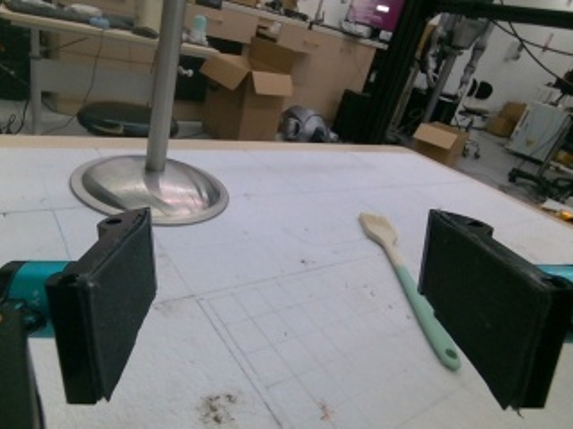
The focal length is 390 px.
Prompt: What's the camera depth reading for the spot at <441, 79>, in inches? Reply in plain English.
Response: In this image, the depth of the spot at <441, 79> is roughly 135.3 in.

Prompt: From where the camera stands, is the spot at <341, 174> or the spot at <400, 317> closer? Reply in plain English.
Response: Comparing how far the spot at <341, 174> and the spot at <400, 317> are from the camera, the nearer is the spot at <400, 317>.

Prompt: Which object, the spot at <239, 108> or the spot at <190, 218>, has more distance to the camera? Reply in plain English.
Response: Of the spot at <239, 108> and the spot at <190, 218>, the camera is farther from the spot at <239, 108>.

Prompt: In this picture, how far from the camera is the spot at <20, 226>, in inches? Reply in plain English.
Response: From where the picture was taken, the spot at <20, 226> is about 10.5 in away.

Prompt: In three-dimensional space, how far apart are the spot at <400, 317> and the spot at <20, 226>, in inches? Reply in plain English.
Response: The real-world distance between the spot at <400, 317> and the spot at <20, 226> is approximately 11.3 in.

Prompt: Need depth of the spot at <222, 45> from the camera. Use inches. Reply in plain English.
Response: In camera coordinates, the spot at <222, 45> has a depth of 105.6 in.

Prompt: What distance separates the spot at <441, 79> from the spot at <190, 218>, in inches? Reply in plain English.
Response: The estimated distance from the spot at <190, 218> to the spot at <441, 79> is 141.5 in.

